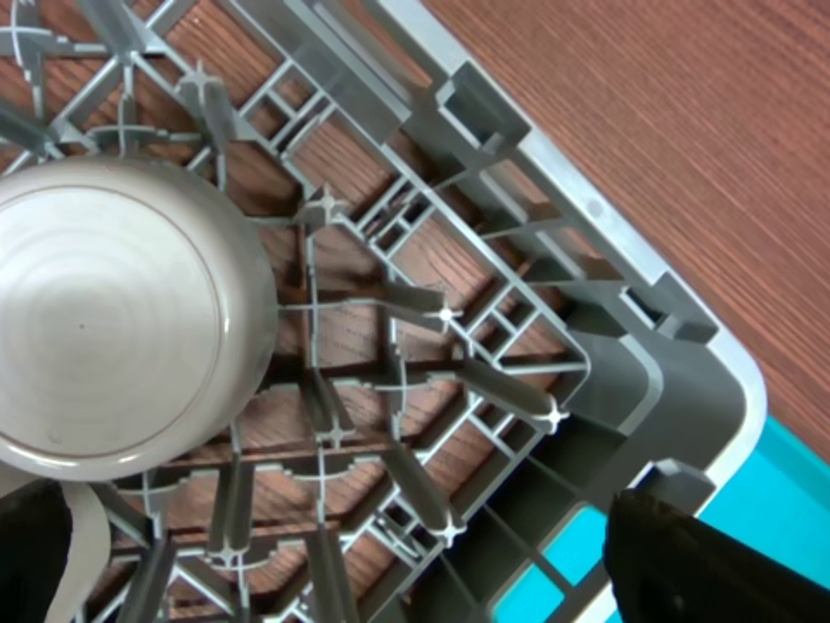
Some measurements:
the upturned grey bowl seen at x=89, y=312 depth (from camera) (cm): 16.5
sideways offset of the upturned grey bowl seen at x=89, y=312 from fingertips (cm): left by 7.3
TCP lateral offset to the dish rack seen at x=529, y=398 (cm): right by 6.8
the dish rack seen at x=529, y=398 depth along approach from fingertips (cm): 9.5
